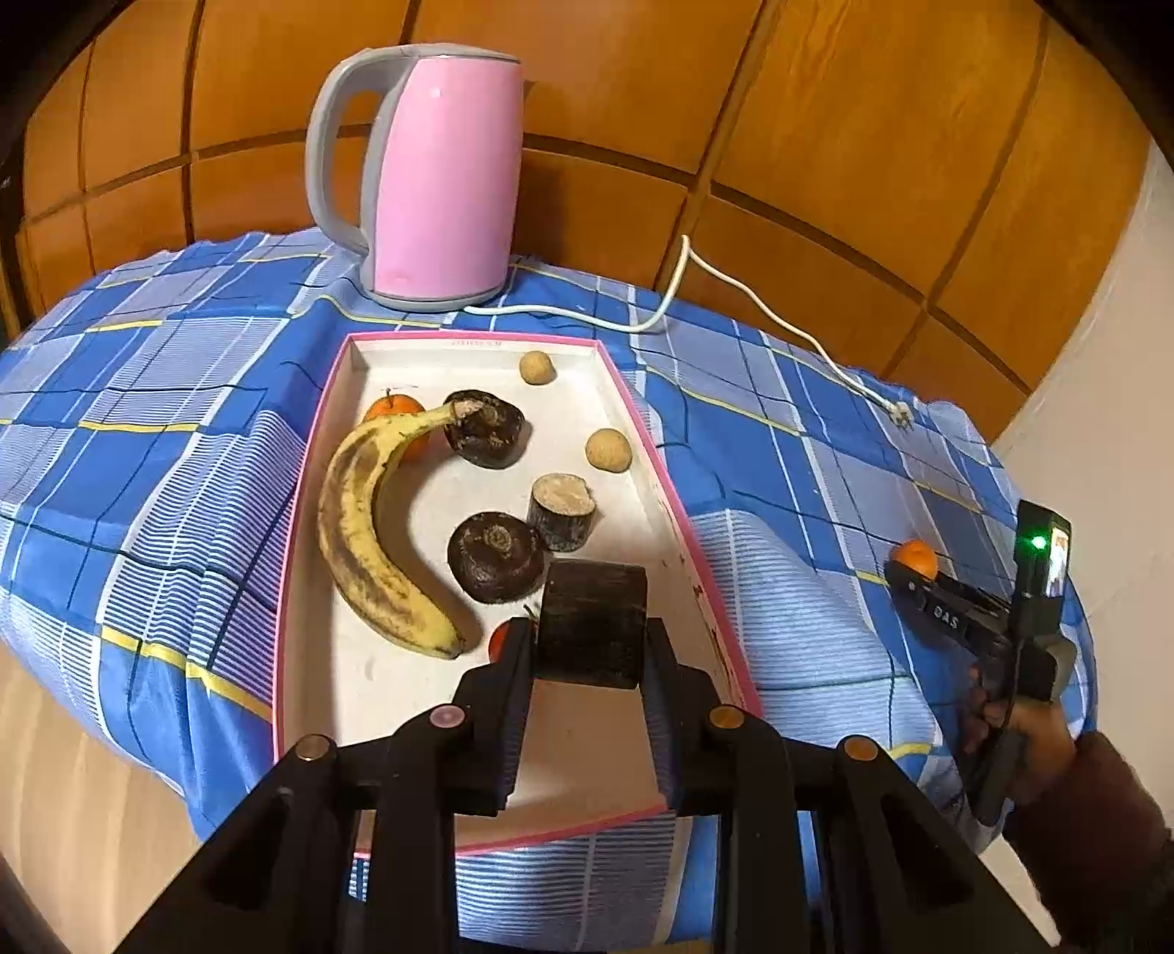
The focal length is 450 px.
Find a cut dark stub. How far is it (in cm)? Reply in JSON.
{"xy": [560, 501], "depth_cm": 22.0}
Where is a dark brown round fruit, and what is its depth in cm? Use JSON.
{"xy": [495, 551], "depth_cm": 19.3}
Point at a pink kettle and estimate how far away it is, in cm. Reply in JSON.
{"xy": [438, 200], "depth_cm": 28.2}
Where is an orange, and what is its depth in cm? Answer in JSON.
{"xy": [393, 402], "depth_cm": 22.3}
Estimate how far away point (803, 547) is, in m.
0.293
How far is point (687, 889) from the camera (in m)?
0.145
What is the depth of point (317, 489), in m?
0.201
